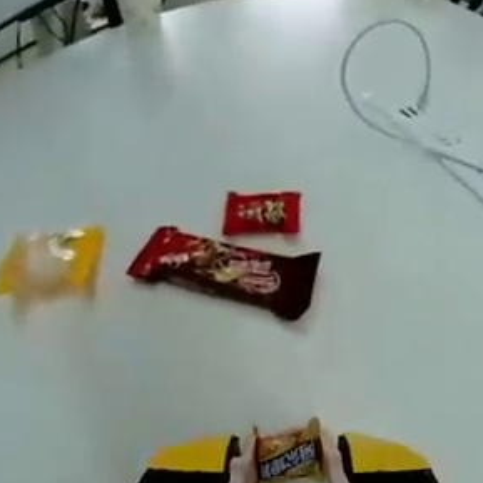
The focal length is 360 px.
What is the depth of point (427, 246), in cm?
19.7
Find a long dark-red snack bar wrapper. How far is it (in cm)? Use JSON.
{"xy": [228, 271], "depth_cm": 16.9}
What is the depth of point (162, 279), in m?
0.180
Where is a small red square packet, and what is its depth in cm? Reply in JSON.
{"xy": [261, 213], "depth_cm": 19.3}
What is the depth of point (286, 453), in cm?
12.0
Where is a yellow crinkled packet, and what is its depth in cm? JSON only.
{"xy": [49, 261], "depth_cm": 16.7}
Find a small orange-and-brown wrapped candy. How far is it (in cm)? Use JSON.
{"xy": [288, 453], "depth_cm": 12.0}
